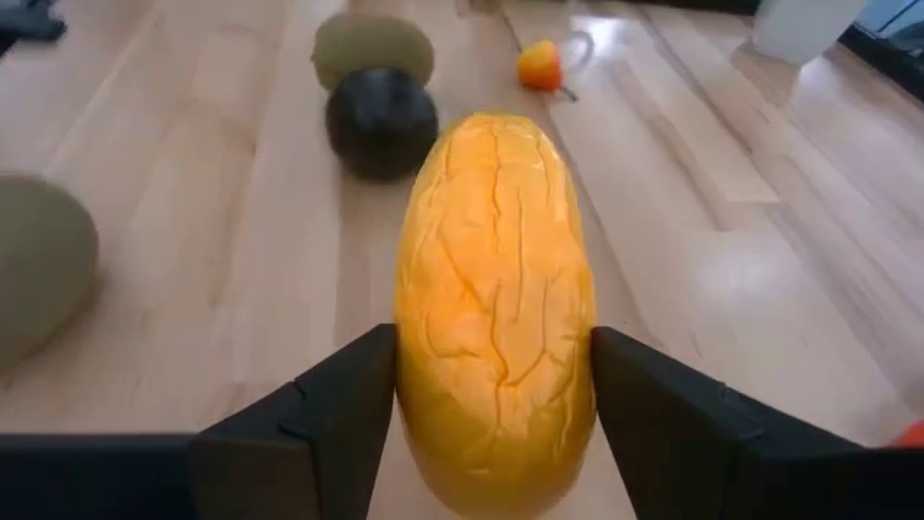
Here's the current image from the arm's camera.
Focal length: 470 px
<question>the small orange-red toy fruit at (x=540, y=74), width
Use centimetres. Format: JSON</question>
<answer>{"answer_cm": 3.0}</answer>
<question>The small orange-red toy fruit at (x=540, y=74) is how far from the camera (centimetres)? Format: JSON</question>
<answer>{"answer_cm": 32.9}</answer>
